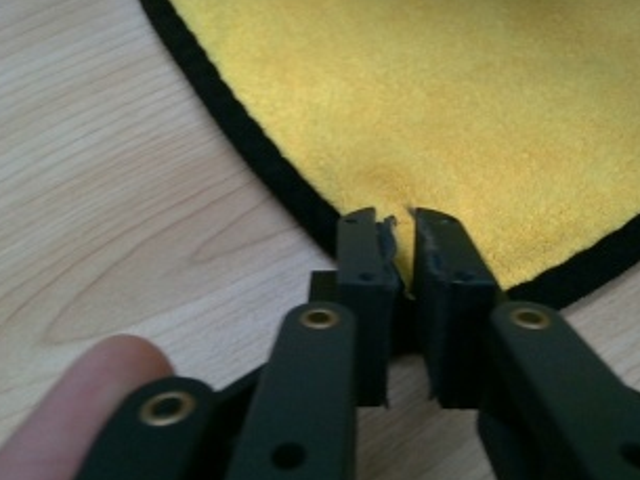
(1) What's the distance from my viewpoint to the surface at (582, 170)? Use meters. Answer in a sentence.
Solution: From the lens, the surface at (582, 170) is about 0.122 m away.
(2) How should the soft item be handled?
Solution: Pinch it firmly by its edge and lift it slowly so it doesn't slip or snag.
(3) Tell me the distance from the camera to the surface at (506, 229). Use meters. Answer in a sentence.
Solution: The range from the camera to the surface at (506, 229) is 0.110 m.
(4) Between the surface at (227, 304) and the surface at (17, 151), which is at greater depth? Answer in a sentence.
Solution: Comparing the surface at (227, 304) with the surface at (17, 151), the object at greater depth is the surface at (17, 151).
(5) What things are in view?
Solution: A yellow cloth with a black border, a wood-grain surface, black gripper jaws and a fingertip are in view.
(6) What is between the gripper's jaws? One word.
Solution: Cloth
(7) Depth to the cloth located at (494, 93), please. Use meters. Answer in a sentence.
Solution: The estimated depth of the cloth located at (494, 93) from the camera is 0.136 m.
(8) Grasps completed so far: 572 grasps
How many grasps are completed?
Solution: 572 grasps have been completed so far.
